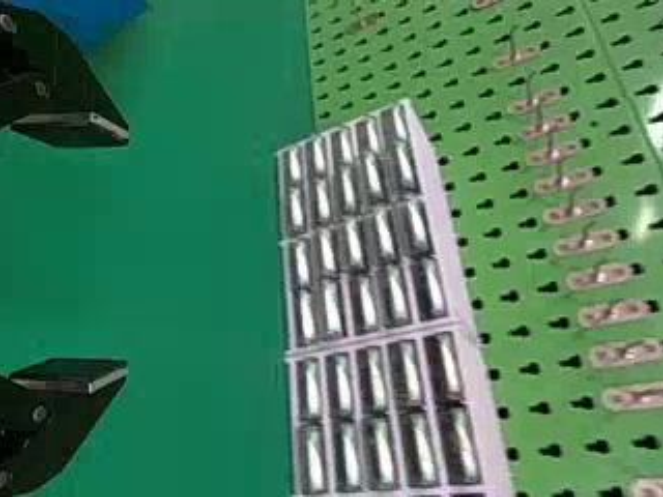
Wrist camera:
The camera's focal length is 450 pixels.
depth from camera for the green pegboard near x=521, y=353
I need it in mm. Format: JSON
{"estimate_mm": 596}
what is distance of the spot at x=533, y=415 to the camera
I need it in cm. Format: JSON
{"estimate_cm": 56.5}
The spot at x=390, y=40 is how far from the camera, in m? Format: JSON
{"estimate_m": 0.899}
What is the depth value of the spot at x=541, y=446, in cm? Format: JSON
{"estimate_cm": 55.0}
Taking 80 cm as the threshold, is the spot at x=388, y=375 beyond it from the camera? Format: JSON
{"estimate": false}
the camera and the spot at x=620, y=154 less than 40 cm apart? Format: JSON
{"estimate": false}
